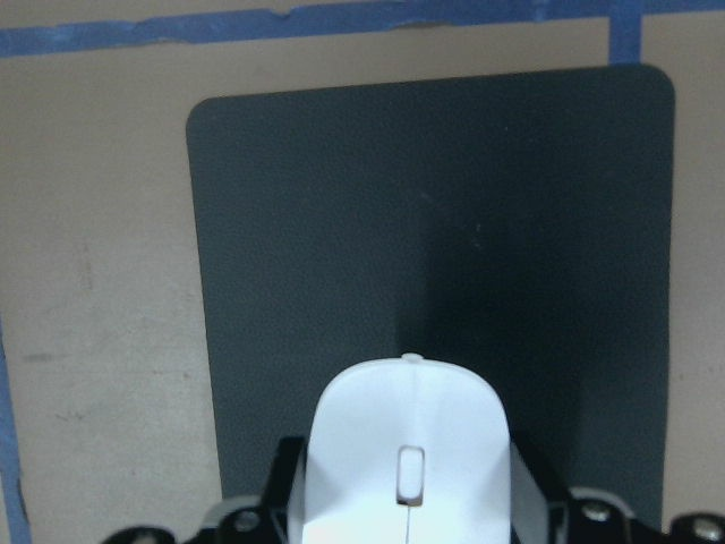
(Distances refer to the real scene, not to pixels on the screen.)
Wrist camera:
(1) Tell me how far it is between the spot at pixel [6, 299] and the spot at pixel [142, 368].
Solution: 62mm
(2) Check: the spot at pixel [6, 299] nearer than 300mm to camera?
Solution: yes
(3) Camera distance of the spot at pixel [7, 439]?
Solution: 218mm
(4) If you measured straight from the spot at pixel [384, 234] to the spot at pixel [7, 439] with a ruler, what would you get?
Solution: 179mm
(5) camera to the spot at pixel [134, 133] distance pls
Solution: 192mm
